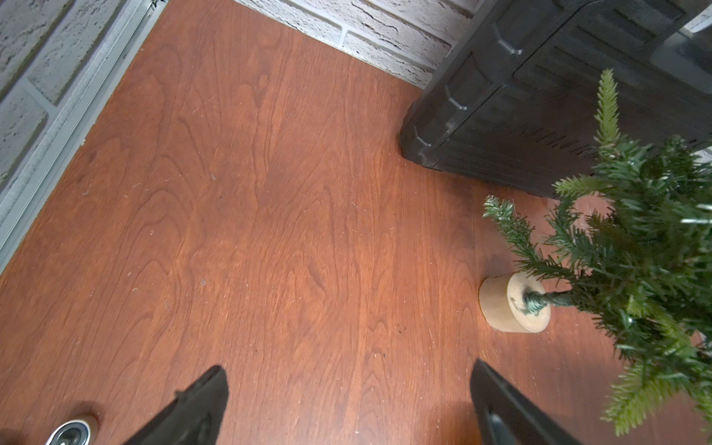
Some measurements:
### Find: distance between gripper tips and the black case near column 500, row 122.
31.5 cm.

